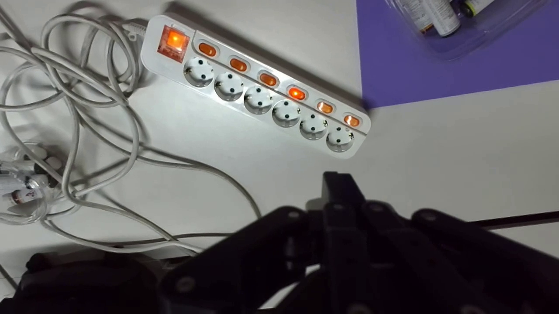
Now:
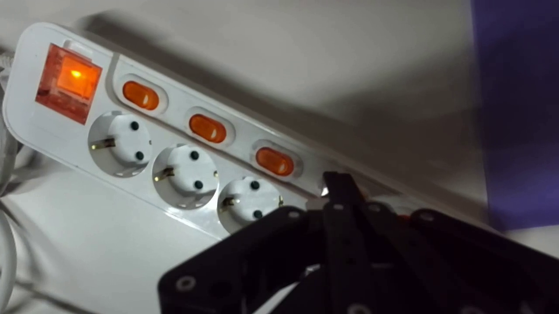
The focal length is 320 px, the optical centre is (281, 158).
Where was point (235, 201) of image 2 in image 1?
[249, 97]
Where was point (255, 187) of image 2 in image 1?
[258, 91]
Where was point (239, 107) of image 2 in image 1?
[251, 53]
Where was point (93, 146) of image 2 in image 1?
[185, 73]
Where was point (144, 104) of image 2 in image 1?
[209, 53]
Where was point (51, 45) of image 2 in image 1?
[165, 25]
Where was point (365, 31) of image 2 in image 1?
[309, 15]
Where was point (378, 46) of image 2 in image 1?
[315, 23]
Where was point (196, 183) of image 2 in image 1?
[231, 89]
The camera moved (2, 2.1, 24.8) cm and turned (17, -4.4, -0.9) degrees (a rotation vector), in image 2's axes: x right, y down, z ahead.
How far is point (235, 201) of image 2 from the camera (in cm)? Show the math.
In image 1: (249, 97)
Lens distortion: small
Without the rotation = (249, 97) rotated by (-17, 4.4, 0.9) degrees = (274, 193)
Shift in x = 274 - 235 = 39 px
Pixels from centre = 274 - 281 = -7 px
Depth = (focal length × move right - pixels from centre × move ahead) / shift = (320 × 2 - (-7) × 24.8) / 39 = (640 - (-173.6)) / 39 = 813.6 / 39 = 20.9 cm
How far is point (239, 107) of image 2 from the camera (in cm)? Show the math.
In image 1: (251, 53)
Lens distortion: small
Without the rotation = (251, 53) rotated by (-17, 4.4, 0.9) degrees = (278, 151)
Shift in y = 151 - 107 = 44 px
Pixels from centre = 151 - 158 = -7 px
Depth = (focal length × move down - pixels from centre × move ahead) / shift = (320 × 2.1 - (-7) × 24.8) / 44 = (672 - (-173.6)) / 44 = 845.6 / 44 = 19.2 cm
